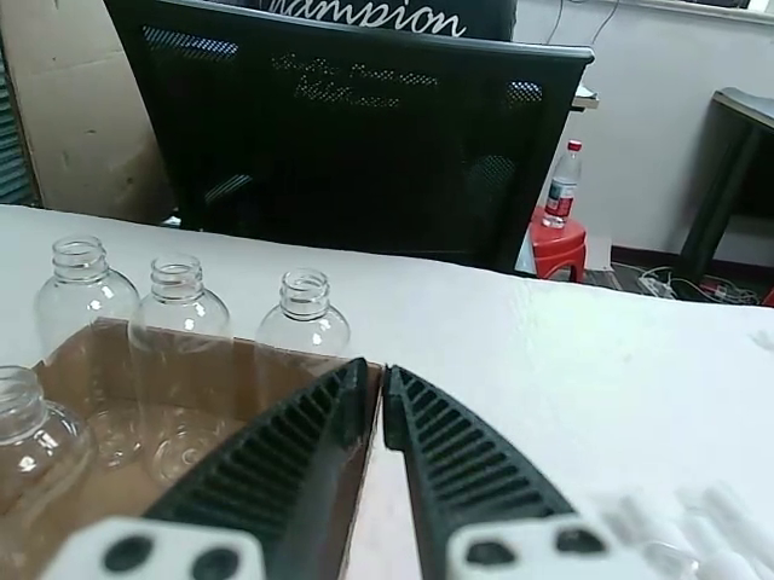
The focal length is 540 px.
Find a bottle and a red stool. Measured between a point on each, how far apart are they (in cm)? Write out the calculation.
Bottle: pixel (565, 178), depth ≈ 136.7 cm
Red stool: pixel (560, 248), depth ≈ 143.0 cm
Offset across the image ≈ 17.0 cm
Depth offset = 143.0 − 136.7 = 6.3 cm
Distance = √(offset across the image² + depth offset²) = √(17.0² + 6.3²) = 18.1 cm
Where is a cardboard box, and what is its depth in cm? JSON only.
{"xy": [94, 355], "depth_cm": 24.6}
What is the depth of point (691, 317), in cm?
45.0
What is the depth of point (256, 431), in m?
0.11
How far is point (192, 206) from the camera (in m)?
0.71
